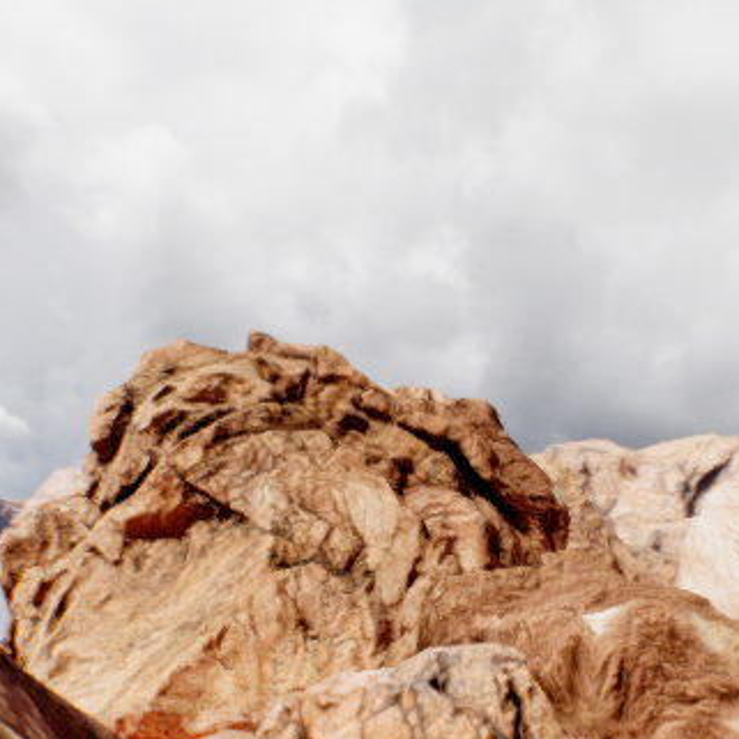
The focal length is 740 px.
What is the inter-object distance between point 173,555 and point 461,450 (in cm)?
1955

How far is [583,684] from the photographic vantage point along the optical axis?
26.7 meters

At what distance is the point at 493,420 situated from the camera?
5778 cm

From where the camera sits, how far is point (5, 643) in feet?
142

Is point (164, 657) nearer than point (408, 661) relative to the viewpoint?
No

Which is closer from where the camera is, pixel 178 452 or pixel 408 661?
pixel 408 661

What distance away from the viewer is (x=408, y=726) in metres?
26.1

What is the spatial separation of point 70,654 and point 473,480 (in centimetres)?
2646

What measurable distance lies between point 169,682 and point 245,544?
8233 mm

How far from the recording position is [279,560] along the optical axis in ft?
119

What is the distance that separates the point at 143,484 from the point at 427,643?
56.6 ft

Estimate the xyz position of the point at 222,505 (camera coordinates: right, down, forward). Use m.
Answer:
(-7.74, 7.52, 39.34)

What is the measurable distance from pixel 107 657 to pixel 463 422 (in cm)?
3079

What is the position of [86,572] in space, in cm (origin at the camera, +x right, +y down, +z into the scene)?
(-1444, 1068, 3792)

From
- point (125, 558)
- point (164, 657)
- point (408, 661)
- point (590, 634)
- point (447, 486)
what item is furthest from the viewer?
point (447, 486)

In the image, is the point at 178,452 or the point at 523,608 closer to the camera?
the point at 523,608

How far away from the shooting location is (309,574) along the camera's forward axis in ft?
119

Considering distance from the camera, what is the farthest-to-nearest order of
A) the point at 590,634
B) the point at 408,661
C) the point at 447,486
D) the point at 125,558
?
the point at 447,486
the point at 125,558
the point at 408,661
the point at 590,634

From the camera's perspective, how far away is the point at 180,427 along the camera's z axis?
41.6m

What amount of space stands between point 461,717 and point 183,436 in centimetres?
2262

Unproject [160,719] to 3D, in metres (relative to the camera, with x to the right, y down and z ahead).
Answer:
(-9.01, 15.15, 30.28)

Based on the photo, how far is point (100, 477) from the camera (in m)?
43.3

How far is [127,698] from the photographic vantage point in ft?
102
